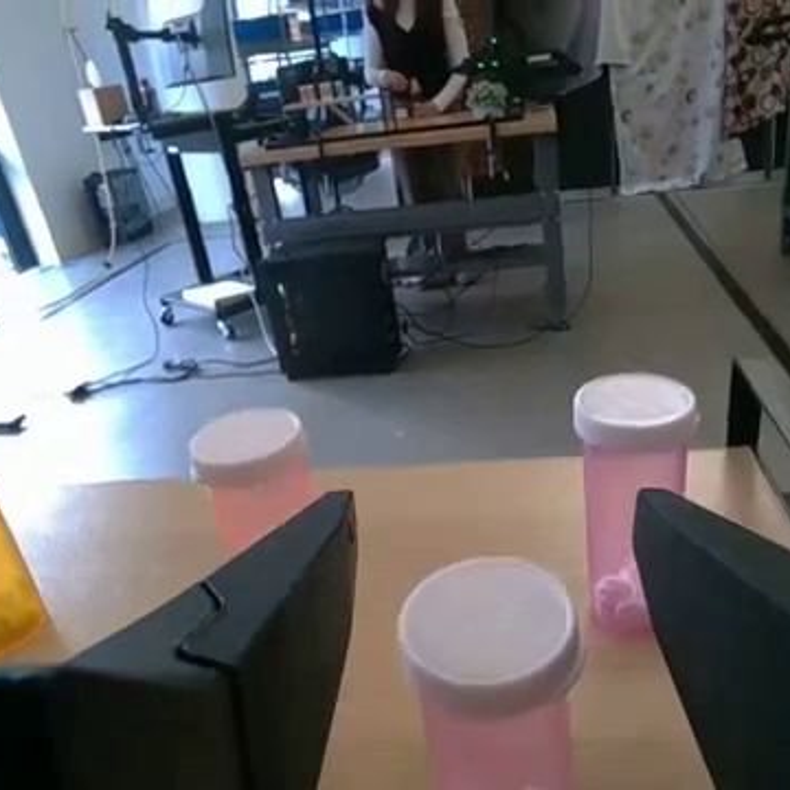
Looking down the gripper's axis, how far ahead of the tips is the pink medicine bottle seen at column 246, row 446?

5.2 centimeters more.

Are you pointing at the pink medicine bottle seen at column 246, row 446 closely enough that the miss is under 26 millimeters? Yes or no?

No

